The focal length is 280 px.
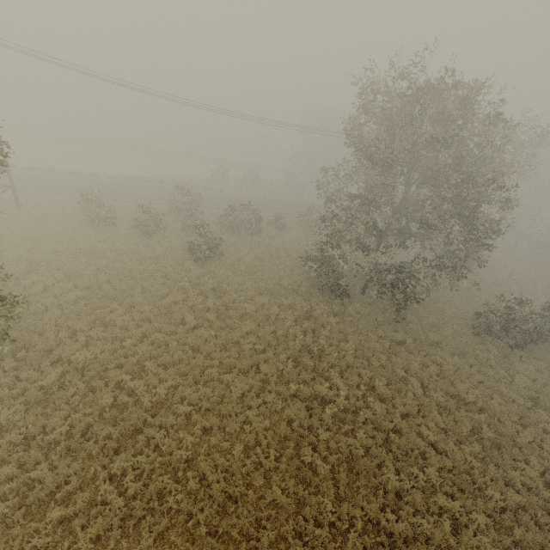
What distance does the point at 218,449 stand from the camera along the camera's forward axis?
1012 cm

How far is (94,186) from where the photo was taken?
32406 mm

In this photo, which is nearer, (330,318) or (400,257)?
(330,318)

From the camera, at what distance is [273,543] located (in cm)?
812

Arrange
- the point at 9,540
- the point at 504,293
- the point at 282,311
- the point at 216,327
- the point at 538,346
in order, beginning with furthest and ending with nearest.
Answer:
the point at 504,293, the point at 538,346, the point at 282,311, the point at 216,327, the point at 9,540

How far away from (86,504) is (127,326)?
780 centimetres

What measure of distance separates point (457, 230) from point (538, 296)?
21235mm

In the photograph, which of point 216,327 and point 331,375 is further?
point 216,327

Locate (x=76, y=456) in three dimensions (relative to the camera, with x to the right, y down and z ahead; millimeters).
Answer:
(-6545, 6005, 9086)

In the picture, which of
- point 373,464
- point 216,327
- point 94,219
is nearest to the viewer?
point 373,464

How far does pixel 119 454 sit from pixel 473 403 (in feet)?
53.1

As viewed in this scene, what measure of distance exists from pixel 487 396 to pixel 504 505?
5.98 m

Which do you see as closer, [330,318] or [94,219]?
[330,318]

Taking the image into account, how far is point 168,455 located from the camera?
9633 millimetres

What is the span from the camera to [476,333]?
19.8 m

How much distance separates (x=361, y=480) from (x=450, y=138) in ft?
52.2

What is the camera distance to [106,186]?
110 feet

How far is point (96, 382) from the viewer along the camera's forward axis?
11070mm
